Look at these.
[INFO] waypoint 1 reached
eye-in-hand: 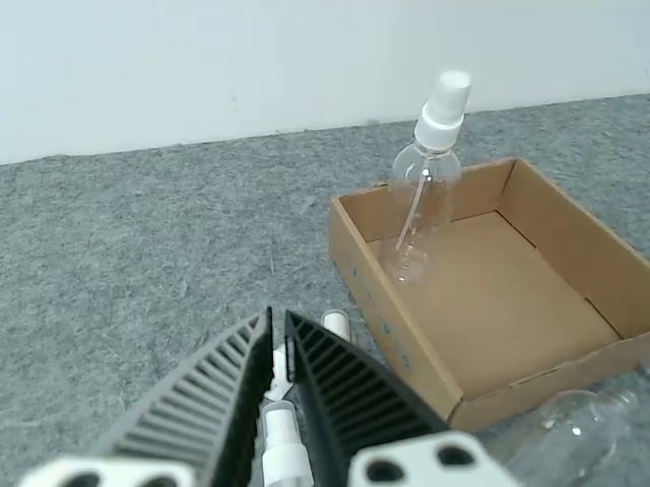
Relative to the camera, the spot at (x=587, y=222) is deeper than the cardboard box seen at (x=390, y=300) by 1.9 inches.
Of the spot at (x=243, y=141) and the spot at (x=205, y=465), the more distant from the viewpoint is the spot at (x=243, y=141).
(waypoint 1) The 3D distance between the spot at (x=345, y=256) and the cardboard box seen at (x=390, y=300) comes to 2.3 inches.
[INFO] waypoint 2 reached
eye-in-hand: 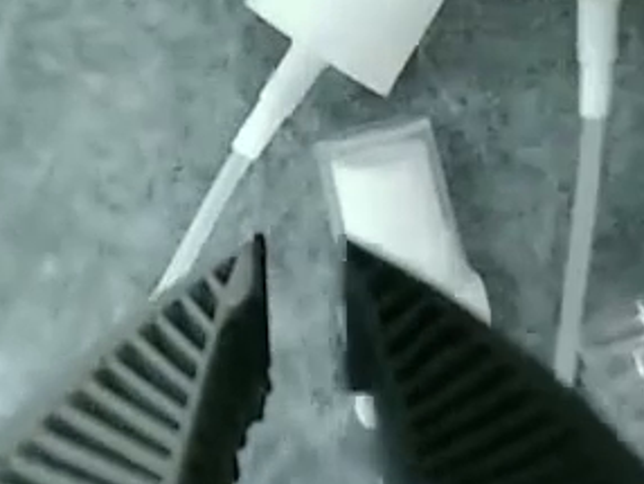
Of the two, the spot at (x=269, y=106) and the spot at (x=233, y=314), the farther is the spot at (x=269, y=106).
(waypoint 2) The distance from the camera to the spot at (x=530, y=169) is 6.1 inches.
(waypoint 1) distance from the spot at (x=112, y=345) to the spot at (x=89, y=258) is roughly 3.1 inches
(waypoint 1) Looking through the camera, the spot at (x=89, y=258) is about 12.5 inches away.
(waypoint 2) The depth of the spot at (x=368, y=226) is 6.0 inches.
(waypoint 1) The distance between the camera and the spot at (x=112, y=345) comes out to 10.7 inches.
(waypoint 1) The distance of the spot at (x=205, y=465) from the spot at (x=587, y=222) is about 11.4 inches.
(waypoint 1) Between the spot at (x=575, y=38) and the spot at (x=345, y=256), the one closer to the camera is the spot at (x=345, y=256).
